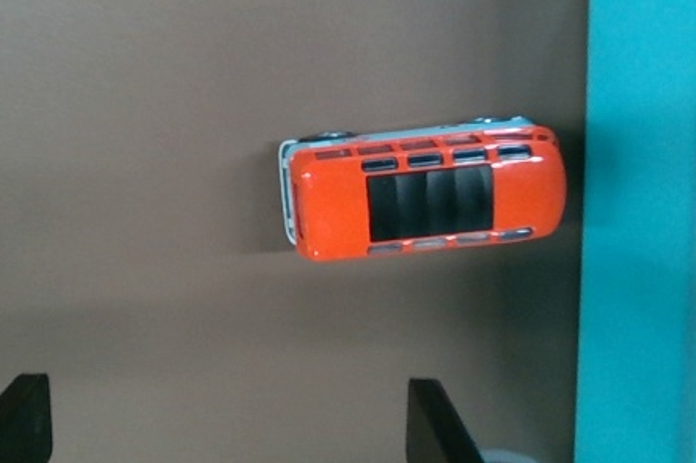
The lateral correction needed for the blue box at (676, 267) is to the right.
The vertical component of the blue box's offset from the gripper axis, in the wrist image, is 1.8 centimeters up.
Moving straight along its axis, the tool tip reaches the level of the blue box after 5.6 centimeters.
